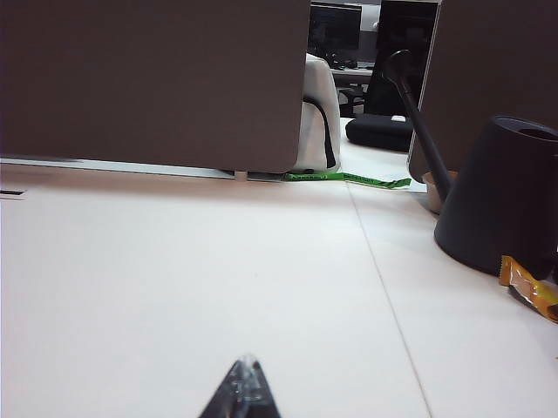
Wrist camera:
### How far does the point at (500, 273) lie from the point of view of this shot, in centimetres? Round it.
48 cm

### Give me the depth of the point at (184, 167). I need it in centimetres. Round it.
77 cm

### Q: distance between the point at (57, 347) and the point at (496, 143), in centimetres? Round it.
50 cm

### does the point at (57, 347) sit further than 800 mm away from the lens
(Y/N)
N

